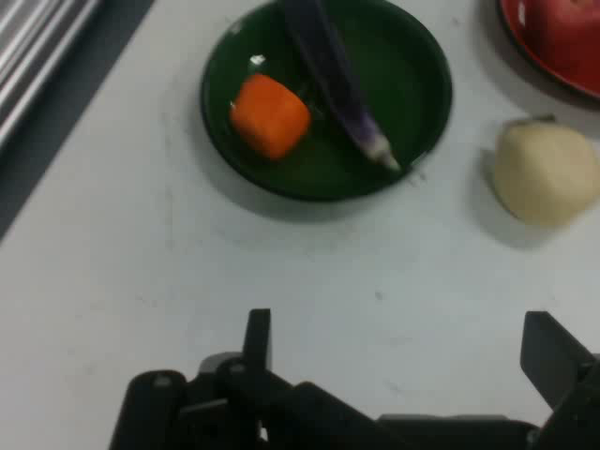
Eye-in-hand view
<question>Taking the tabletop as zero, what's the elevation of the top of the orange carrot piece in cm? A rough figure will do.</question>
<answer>6 centimeters</answer>
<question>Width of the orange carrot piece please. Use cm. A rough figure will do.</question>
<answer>6 centimeters</answer>
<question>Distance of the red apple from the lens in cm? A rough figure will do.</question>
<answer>51 centimeters</answer>
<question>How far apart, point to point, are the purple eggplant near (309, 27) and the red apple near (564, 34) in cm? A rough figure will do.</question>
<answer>23 centimeters</answer>
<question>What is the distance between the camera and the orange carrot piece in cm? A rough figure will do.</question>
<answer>47 centimeters</answer>
